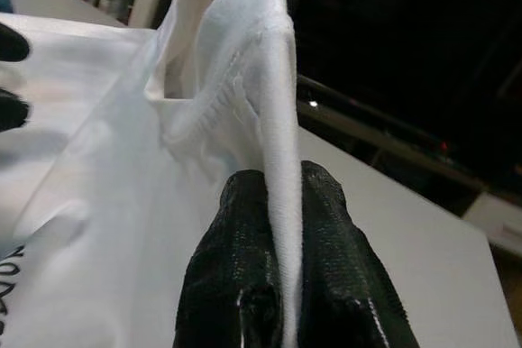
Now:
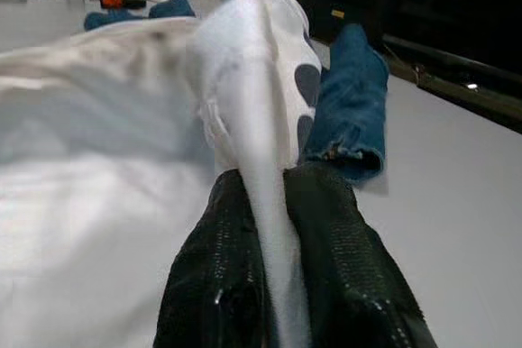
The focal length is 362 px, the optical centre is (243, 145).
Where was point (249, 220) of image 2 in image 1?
on the gripper
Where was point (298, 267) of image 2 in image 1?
on the gripper
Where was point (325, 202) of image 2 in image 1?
on the gripper
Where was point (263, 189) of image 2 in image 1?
moved
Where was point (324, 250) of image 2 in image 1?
on the gripper
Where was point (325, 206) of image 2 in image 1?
on the gripper
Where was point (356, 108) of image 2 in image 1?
hidden
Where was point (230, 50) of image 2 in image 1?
moved
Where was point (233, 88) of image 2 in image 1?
moved
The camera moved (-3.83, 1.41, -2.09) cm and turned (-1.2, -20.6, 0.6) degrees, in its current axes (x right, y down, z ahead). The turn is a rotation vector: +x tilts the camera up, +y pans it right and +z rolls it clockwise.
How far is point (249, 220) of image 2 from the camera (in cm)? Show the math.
In image 1: it moves with the camera, so can't triangulate
Depth ~ 6.8 cm
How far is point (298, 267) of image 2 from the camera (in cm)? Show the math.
In image 1: it moves with the camera, so can't triangulate
Depth ~ 6.5 cm
